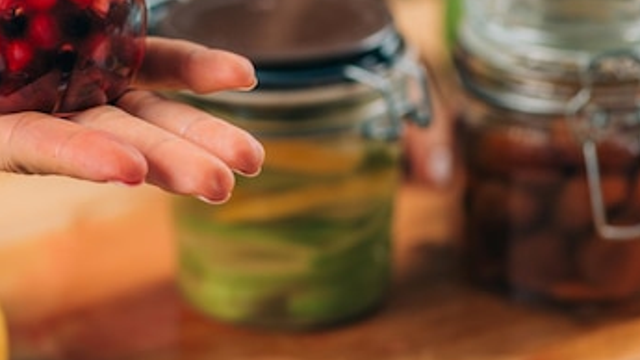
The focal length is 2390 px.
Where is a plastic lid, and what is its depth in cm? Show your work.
Position in the image: (290, 28)
Endpoints: (160, 21), (399, 38)
Size in the image = √((399 − 160)² + (38 − 21)²) = 240 px
True size ≈ 9.1 cm
Distance from the camera = focal length × true size / size in the image = 2390 × 9.1 / 240 = 90.6 cm
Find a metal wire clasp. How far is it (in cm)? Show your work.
Position in the image: (600, 123)
Endpoints: (607, 54), (626, 238)
Size in the image = √((626 − 607)² + (238 − 54)²) = 185 px
True size ≈ 6.9 cm
Distance from the camera = focal length × true size / size in the image = 2390 × 6.9 / 185 = 89.1 cm
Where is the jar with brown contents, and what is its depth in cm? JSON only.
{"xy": [588, 136], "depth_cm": 88.9}
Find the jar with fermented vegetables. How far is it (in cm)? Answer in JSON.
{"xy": [308, 154], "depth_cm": 88.5}
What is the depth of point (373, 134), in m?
0.893
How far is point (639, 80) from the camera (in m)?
0.894
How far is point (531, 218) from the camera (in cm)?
90.3
